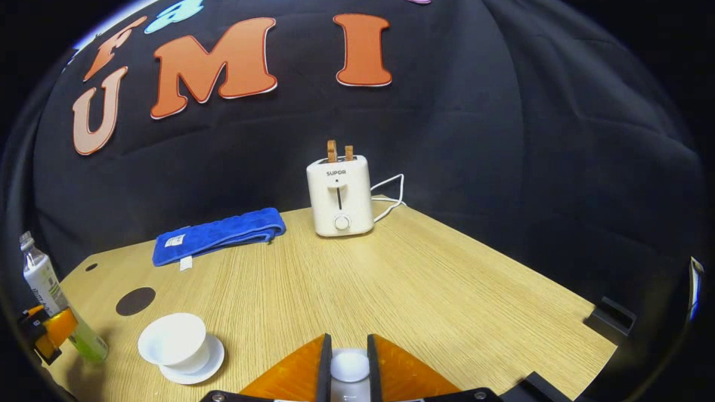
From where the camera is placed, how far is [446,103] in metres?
0.762

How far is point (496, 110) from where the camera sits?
0.690m

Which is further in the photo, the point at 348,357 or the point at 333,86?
the point at 333,86

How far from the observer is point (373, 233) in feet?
1.748

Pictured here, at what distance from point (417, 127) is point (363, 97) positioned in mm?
221

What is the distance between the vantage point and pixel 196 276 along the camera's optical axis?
367mm

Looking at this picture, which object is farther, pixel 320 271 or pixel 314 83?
pixel 314 83

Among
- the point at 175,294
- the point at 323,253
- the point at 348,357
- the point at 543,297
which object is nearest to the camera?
the point at 348,357

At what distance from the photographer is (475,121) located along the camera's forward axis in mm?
735

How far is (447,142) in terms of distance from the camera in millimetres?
800

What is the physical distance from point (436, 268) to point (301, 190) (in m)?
0.525

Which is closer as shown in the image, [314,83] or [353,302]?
[353,302]

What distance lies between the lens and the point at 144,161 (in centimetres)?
51.2

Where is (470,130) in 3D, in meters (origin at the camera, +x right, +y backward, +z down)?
(0.394, -0.753, -0.292)

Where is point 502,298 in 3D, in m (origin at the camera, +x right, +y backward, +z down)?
(0.192, -0.248, 0.134)

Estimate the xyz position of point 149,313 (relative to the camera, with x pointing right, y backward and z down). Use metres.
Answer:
(-0.329, -0.232, 0.185)

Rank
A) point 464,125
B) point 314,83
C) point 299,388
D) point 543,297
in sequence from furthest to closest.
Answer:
point 464,125 → point 314,83 → point 543,297 → point 299,388

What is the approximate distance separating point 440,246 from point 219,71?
2.518 feet

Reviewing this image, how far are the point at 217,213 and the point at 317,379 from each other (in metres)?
0.722

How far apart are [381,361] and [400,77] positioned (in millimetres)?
852

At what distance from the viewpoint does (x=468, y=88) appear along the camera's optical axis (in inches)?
27.91

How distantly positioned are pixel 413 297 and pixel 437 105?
2.492ft

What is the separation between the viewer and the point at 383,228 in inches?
21.91
